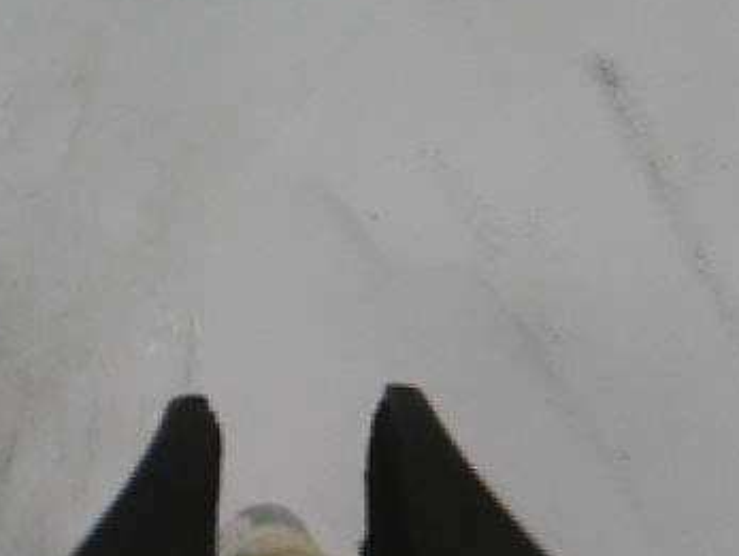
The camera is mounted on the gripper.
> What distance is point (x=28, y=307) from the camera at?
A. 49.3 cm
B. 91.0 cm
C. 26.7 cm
C
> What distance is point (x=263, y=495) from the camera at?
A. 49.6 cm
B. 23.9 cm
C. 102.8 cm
B
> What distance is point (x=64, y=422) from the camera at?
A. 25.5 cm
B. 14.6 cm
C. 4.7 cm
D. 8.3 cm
A
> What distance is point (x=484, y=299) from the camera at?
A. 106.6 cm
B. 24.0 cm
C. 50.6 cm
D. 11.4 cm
B
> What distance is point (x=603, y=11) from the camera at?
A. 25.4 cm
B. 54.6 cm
A
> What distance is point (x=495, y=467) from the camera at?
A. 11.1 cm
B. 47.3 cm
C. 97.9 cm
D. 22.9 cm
D
